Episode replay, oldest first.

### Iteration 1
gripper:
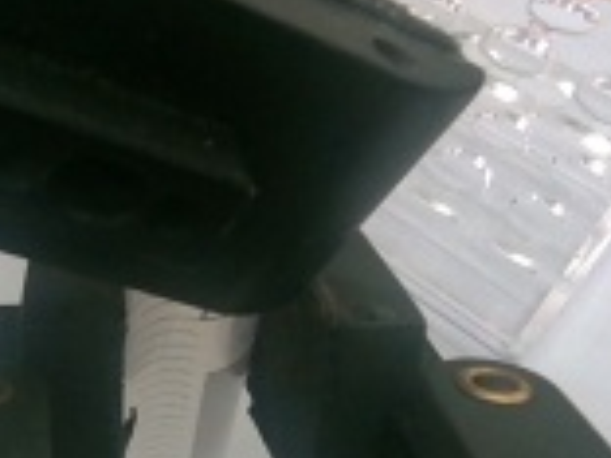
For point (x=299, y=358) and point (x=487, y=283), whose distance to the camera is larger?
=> Point (x=487, y=283)

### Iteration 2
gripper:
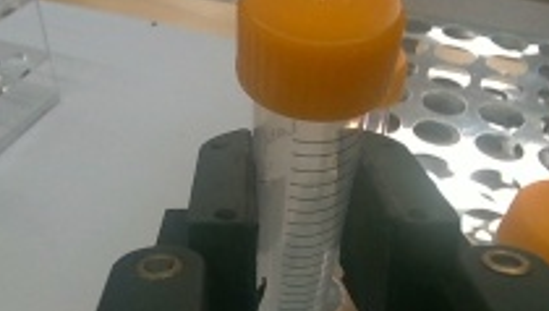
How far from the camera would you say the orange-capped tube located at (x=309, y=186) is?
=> Around 79 mm
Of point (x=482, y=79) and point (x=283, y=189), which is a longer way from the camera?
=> Point (x=482, y=79)

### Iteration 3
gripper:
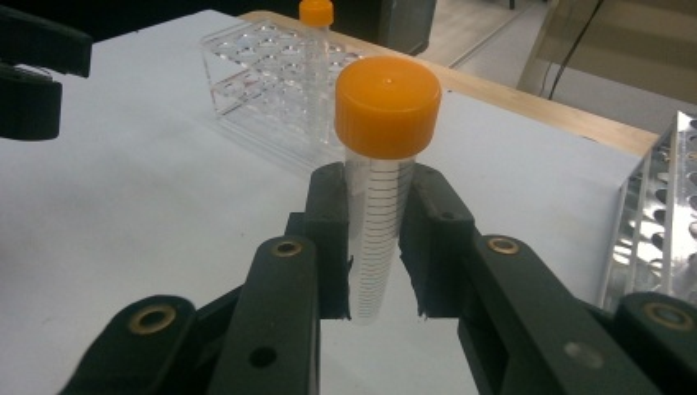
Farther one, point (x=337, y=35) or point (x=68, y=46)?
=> Point (x=337, y=35)
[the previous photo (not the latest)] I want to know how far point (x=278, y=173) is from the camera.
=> Around 78 mm
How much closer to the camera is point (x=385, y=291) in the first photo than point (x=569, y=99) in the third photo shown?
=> 1722 mm
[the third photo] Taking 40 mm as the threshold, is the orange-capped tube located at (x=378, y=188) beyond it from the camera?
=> Yes
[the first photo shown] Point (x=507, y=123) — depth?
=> Around 212 mm
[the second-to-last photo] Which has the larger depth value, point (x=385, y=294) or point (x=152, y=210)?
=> Point (x=152, y=210)
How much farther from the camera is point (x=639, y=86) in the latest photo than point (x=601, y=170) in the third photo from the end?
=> 998 mm
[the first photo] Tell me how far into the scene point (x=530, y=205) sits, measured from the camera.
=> Around 219 mm
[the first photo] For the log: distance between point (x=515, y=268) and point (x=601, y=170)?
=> Around 39 mm
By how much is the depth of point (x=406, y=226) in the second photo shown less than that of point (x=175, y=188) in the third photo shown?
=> 196 mm
